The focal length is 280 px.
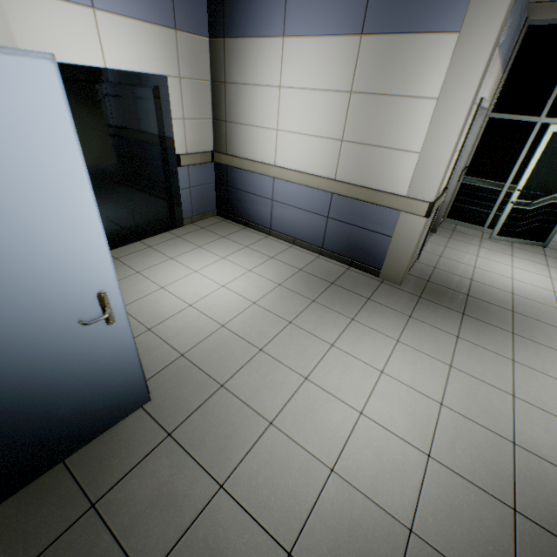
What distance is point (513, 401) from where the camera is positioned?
2.37 meters

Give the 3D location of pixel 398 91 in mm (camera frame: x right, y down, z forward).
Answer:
(1255, -1959, 2922)

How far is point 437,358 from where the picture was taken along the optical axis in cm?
271

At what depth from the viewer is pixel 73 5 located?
2740 mm

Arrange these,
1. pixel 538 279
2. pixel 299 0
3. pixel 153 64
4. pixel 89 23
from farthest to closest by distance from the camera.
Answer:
pixel 538 279 → pixel 153 64 → pixel 299 0 → pixel 89 23

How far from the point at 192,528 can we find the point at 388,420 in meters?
1.47

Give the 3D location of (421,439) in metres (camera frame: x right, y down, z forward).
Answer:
(1.04, 1.18, 2.03)

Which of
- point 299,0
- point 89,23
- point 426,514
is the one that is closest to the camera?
point 426,514

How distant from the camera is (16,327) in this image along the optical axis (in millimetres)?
1235

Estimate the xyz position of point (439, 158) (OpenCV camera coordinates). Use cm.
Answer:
(169, -126, 293)

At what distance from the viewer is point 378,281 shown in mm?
3807

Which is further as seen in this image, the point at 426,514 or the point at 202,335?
the point at 202,335

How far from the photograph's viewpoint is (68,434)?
5.46 ft

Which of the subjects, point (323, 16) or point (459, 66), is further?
point (323, 16)

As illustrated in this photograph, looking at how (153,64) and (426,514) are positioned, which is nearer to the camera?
(426,514)

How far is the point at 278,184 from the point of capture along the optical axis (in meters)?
4.25

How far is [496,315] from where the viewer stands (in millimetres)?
3371

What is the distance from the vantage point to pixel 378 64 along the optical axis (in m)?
2.93

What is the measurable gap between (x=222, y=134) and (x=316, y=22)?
6.57ft

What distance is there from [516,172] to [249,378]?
606 centimetres

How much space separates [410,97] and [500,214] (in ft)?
13.2

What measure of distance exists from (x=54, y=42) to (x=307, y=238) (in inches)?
139

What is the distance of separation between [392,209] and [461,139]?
1.17 m
